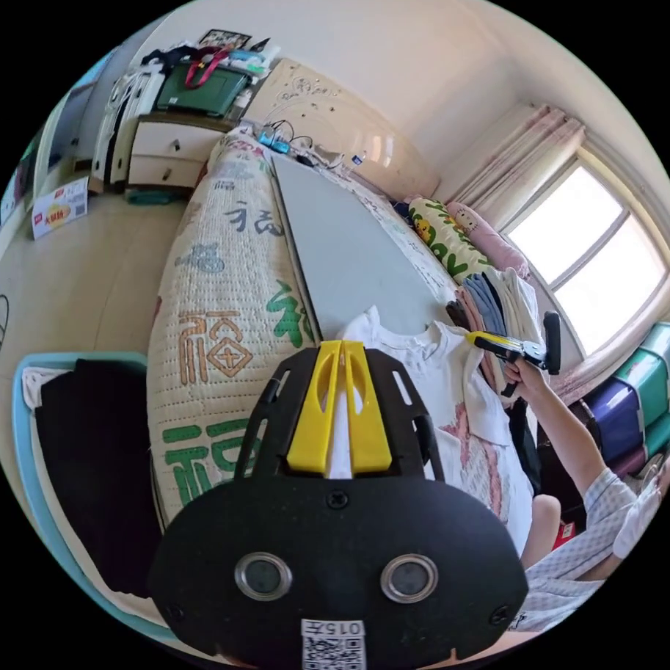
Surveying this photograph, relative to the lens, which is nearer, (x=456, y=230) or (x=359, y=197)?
(x=359, y=197)

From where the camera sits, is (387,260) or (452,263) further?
(452,263)

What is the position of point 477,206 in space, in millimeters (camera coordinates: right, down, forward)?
(1592, -1465, 1712)

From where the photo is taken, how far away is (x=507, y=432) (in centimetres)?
42.5

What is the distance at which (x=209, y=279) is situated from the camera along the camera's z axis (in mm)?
255

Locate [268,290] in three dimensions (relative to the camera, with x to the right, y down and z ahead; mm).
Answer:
(-100, -66, 294)

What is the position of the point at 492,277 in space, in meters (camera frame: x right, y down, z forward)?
(0.577, -0.216, 0.603)

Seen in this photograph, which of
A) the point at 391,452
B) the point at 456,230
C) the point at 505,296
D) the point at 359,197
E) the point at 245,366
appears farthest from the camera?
the point at 456,230

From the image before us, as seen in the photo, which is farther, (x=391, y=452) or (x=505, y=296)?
(x=505, y=296)

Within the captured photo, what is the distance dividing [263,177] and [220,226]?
39.6 cm

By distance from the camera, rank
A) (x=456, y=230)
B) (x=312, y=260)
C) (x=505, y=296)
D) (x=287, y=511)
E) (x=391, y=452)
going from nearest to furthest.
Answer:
(x=287, y=511) < (x=391, y=452) < (x=312, y=260) < (x=505, y=296) < (x=456, y=230)

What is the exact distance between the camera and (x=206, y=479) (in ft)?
0.433

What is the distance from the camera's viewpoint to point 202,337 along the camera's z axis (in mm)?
209

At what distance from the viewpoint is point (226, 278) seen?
269mm

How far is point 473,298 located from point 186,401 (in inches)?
32.71

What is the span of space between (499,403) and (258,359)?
657mm

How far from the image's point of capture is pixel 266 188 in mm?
509

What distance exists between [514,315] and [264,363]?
31.01 inches

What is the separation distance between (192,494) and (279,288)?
288mm

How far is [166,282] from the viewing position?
240 mm

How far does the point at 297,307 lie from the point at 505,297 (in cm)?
71.2

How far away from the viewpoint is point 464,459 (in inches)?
10.90

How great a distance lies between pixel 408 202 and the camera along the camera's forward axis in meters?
1.838
